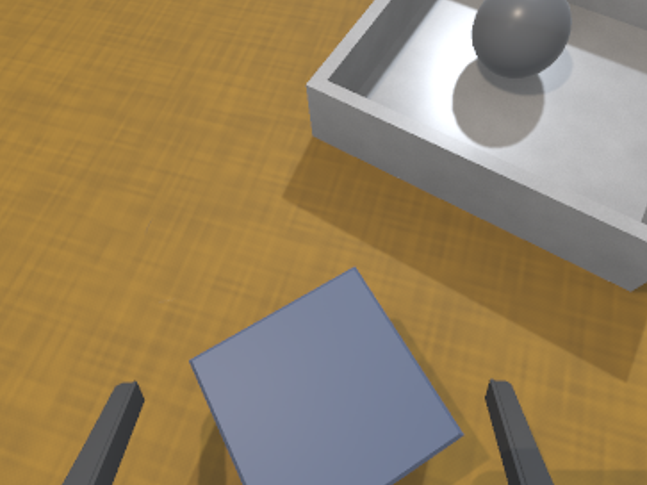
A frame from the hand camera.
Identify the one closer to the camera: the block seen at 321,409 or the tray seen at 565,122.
block
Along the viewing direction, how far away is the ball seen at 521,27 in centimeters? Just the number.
19.1
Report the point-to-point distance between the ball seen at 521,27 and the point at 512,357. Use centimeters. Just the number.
13.4
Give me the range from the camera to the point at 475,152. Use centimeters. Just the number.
17.3
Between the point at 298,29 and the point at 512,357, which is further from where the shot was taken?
point at 298,29
